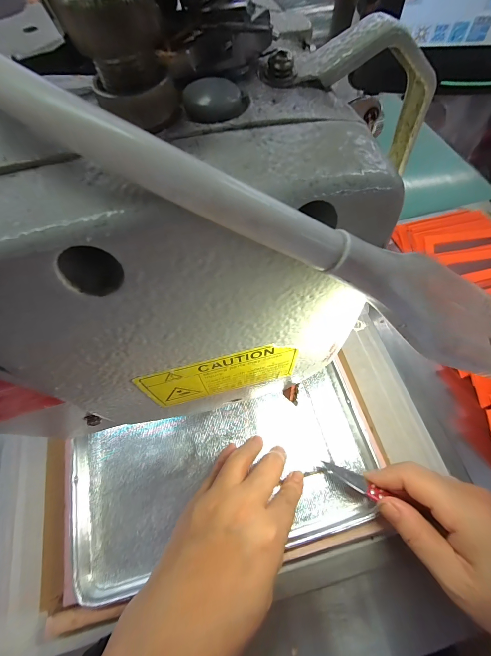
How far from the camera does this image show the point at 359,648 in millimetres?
209

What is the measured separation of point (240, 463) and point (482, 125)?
1195 mm

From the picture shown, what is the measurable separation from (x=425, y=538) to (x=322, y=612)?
0.349 feet

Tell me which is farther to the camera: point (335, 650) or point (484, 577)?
point (335, 650)

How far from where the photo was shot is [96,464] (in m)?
0.263

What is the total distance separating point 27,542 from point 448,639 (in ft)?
1.160

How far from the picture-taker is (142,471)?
0.260 metres

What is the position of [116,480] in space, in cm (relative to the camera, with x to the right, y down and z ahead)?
(-11.9, 14.1, 25.8)

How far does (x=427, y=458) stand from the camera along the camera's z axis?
0.262 metres

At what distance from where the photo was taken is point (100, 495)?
0.827ft

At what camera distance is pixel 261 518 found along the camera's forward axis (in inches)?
7.21

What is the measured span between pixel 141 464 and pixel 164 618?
12.7 centimetres

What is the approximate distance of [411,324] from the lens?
2.74 inches

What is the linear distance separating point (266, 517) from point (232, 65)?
224 millimetres

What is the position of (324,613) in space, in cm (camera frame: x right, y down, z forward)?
(6.2, 22.5, 22.0)

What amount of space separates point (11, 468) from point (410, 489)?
0.348m

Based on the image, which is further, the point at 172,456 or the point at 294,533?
the point at 172,456

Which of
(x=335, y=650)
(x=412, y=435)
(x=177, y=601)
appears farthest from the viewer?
(x=412, y=435)

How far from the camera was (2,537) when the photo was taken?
243 millimetres

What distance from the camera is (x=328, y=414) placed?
10.96 inches

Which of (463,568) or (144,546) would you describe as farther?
(144,546)

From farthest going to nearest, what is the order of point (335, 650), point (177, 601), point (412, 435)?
point (412, 435) > point (335, 650) > point (177, 601)

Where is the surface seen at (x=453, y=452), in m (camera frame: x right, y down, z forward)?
(0.200, 0.119, 0.268)
